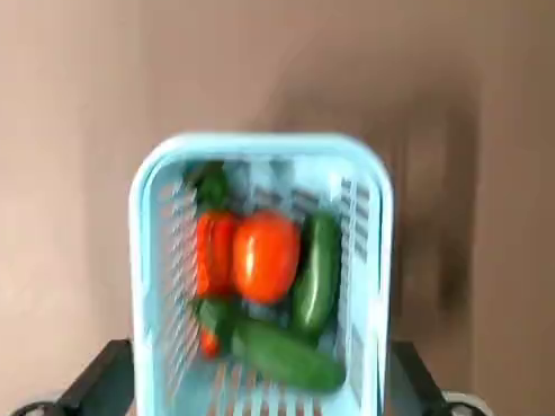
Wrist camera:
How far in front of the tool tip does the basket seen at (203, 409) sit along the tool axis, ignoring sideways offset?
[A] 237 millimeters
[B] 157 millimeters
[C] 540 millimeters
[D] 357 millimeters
[A] 237 millimeters
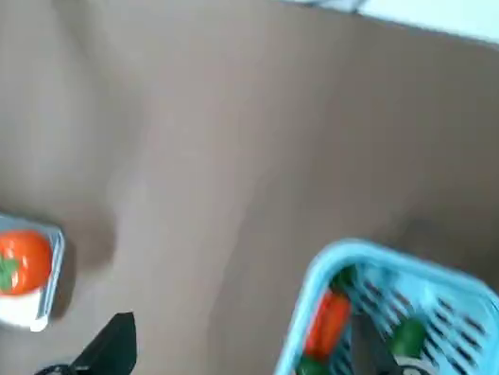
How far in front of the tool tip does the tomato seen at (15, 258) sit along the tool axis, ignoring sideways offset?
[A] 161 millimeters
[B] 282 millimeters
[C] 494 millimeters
[B] 282 millimeters
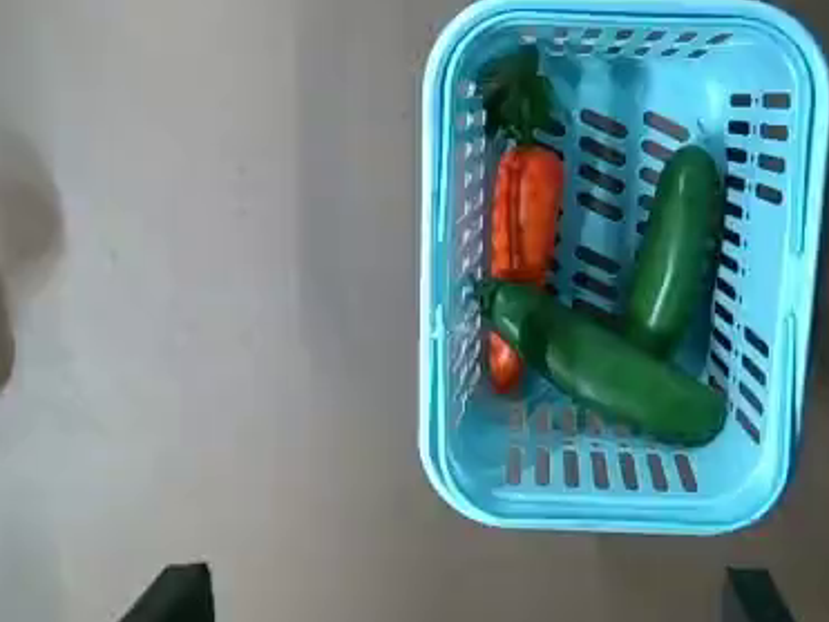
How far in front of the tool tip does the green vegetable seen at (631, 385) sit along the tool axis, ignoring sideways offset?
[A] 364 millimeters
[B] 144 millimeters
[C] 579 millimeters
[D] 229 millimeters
[A] 364 millimeters
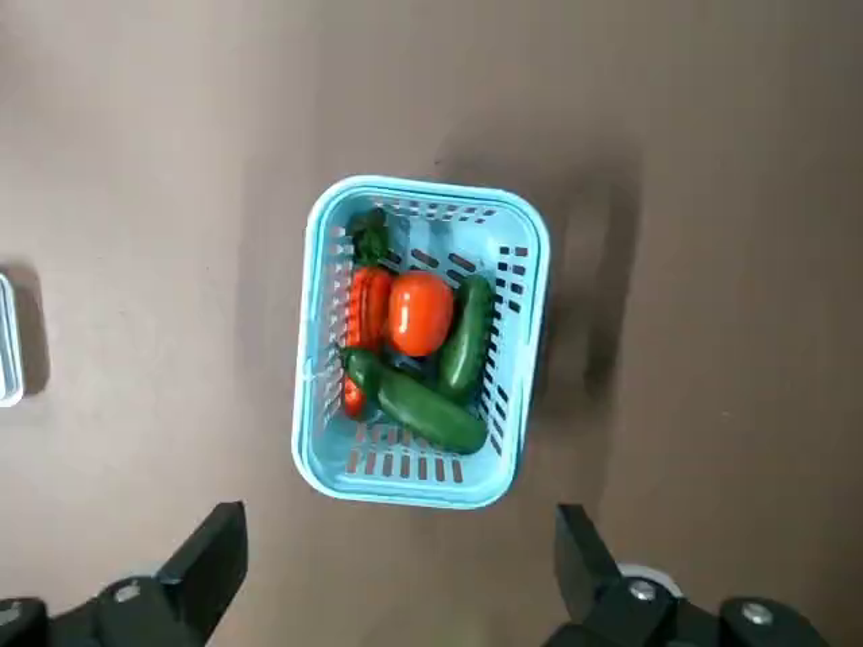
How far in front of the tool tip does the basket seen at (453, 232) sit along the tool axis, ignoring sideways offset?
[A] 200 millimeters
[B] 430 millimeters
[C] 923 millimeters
[B] 430 millimeters
